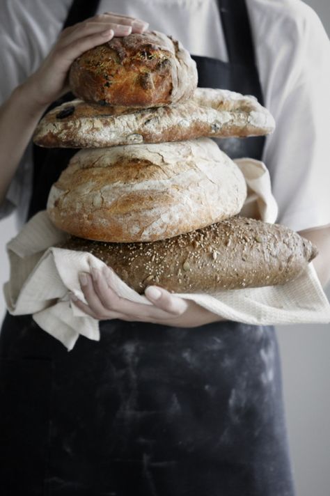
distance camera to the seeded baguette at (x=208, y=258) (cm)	116.5
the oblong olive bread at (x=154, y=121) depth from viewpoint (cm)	113.1
